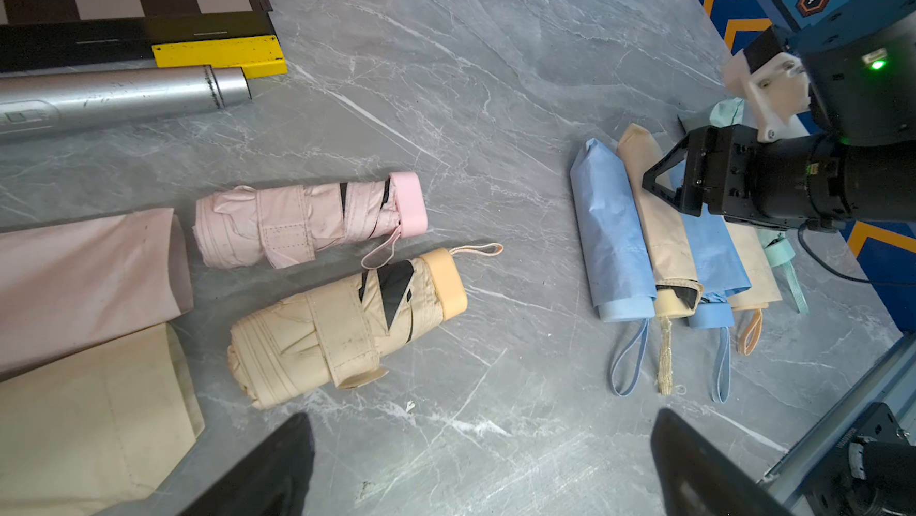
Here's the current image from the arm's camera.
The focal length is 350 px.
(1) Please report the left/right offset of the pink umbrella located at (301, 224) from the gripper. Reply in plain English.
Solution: Just about 13.1 centimeters to the left.
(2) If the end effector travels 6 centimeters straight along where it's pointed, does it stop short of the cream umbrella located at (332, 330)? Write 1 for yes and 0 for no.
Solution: 1
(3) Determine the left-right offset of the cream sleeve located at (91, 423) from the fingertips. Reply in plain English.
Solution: 21.3 centimeters to the left.
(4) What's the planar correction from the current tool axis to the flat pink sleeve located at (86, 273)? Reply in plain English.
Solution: Move 24.2 centimeters to the left and 2.8 centimeters down.
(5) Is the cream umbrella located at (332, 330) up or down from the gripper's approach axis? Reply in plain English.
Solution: In the gripper frame, the vertical direction toward the cream umbrella located at (332, 330) is down.
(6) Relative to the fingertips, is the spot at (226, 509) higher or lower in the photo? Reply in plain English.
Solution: In the photo, the spot at (226, 509) appears lower than the fingertips.
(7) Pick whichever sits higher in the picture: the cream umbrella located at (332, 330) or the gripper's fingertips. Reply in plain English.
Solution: In the picture, the cream umbrella located at (332, 330) appears higher than the gripper's fingertips.
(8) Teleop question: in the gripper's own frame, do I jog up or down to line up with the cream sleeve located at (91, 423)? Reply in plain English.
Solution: In the end effector's frame, pointing straight at the cream sleeve located at (91, 423) requires the gripper to move down.
